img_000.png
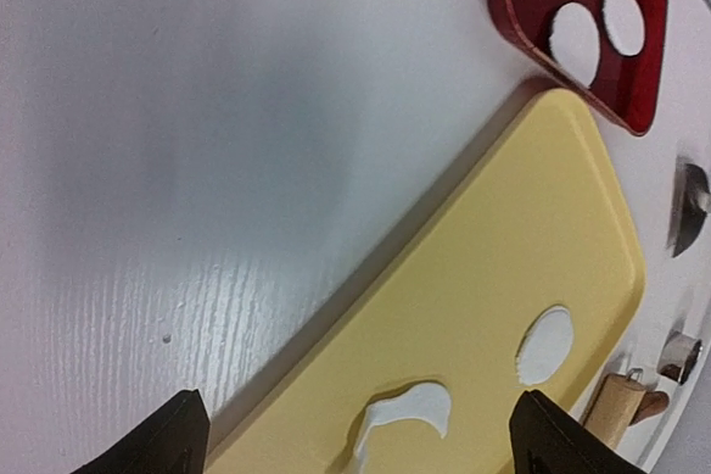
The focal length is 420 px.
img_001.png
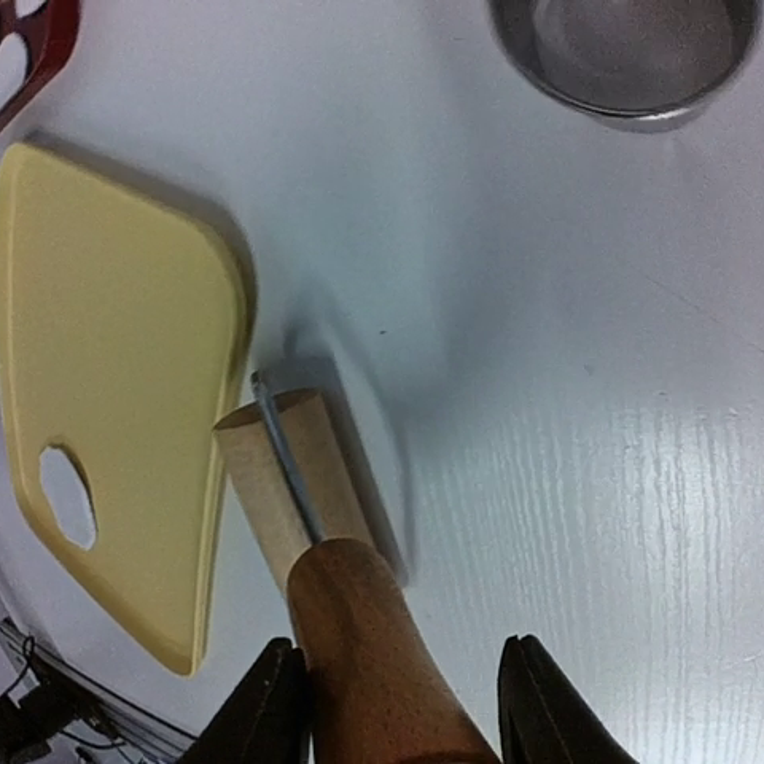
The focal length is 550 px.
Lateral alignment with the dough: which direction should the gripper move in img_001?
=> Left
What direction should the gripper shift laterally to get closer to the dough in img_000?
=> Right
